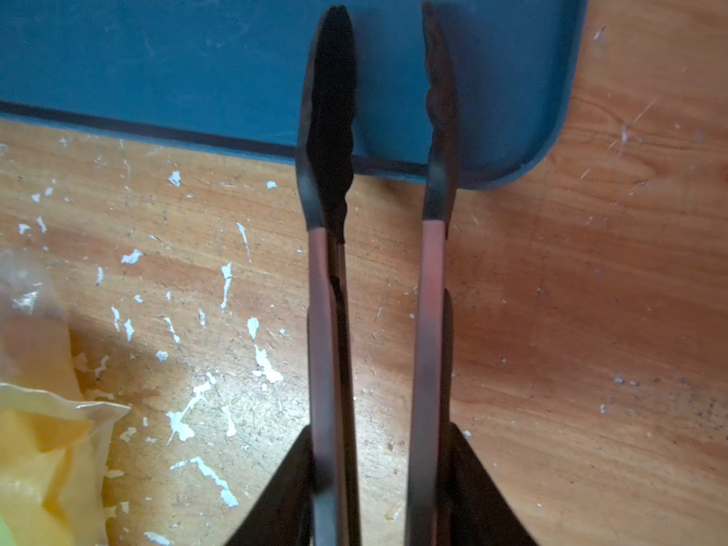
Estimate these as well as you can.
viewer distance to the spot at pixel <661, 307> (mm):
130
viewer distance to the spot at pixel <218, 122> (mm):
151
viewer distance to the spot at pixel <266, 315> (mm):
157
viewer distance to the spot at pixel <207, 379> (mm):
163
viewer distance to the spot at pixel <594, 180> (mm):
132
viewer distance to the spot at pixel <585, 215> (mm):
133
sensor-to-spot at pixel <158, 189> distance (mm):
162
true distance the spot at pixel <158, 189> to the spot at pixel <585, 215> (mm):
209
